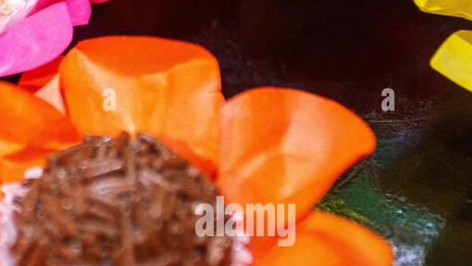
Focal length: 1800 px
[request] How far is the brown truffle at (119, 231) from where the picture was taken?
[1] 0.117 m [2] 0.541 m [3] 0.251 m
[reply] 3
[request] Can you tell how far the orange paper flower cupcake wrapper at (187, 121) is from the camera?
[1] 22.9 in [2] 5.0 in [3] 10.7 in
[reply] 3
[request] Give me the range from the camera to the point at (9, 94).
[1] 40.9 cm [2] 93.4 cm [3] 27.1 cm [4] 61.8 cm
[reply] 3
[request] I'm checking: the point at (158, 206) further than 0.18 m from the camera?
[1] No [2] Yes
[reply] 2
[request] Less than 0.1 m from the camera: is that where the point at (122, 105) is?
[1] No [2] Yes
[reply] 1
